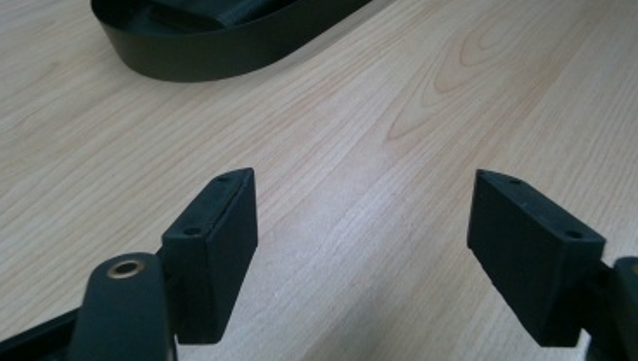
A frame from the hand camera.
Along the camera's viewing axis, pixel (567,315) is 0.07 m out.
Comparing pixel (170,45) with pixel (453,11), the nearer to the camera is pixel (170,45).
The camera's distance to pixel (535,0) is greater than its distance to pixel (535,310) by 0.18 m.
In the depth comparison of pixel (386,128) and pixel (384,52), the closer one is pixel (386,128).
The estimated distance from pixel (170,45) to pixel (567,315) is 0.22 m.
